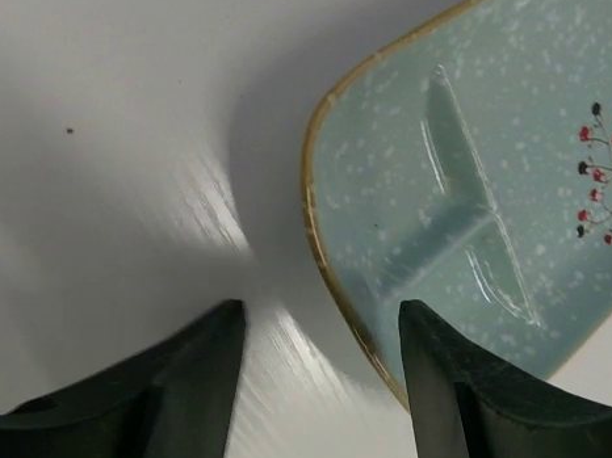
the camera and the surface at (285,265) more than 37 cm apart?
no
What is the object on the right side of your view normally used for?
Serving or holding food
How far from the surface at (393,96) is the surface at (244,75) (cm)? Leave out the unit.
4.1
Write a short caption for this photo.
A pale green divided plate with a gold-brown rim lies on a white surface near a black gripper.
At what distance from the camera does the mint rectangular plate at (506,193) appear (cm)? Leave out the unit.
18.0
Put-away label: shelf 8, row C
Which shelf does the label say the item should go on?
Shelf 8
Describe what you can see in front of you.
A pale blue-green plate with raised dividers, light speckles and a brownish-gold rim sits on the right, partly out of view, with red and black berry-like decorations on it. It rests on a shiny whitish surface with a small dark speck on the left. Your two dark gripper fingers show at the bottom, and the plate is empty as far as you can see.
